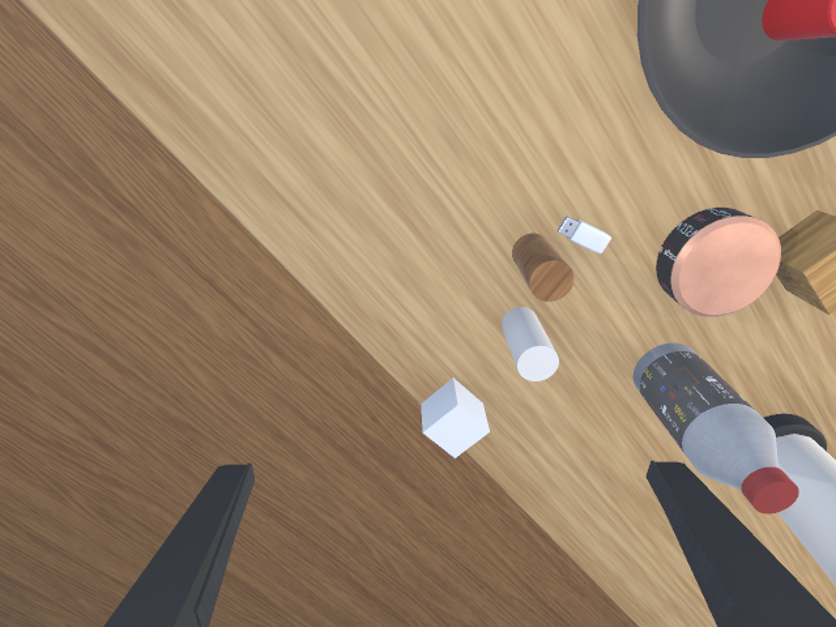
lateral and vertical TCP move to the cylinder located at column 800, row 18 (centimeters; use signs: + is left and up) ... [-23.4, +9.5]
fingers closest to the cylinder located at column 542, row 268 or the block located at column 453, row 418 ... cylinder
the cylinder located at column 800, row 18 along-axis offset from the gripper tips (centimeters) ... 27.3
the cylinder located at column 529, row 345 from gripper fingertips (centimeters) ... 27.9
